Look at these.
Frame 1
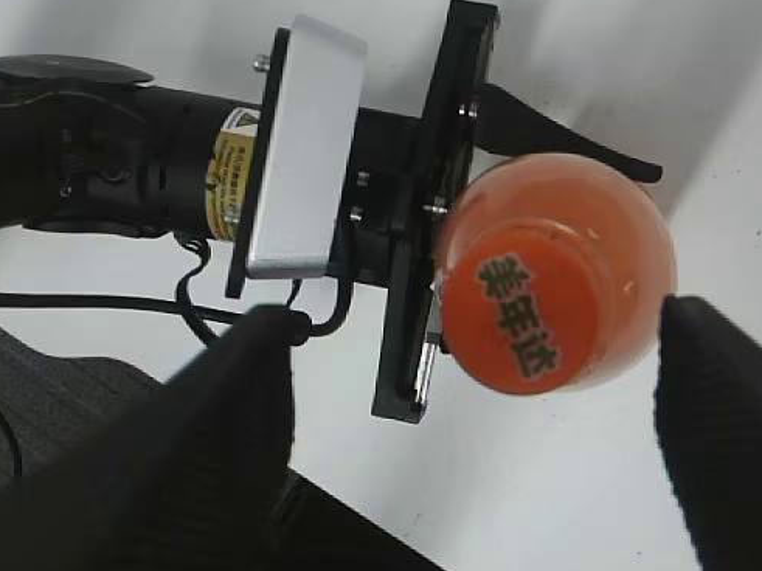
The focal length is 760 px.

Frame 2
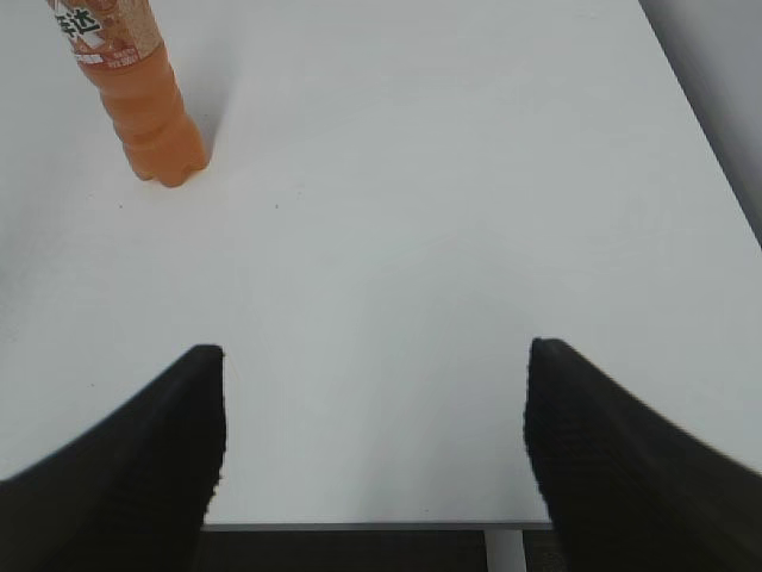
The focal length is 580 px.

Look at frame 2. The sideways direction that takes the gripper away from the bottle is right.
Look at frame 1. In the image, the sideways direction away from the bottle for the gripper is left.
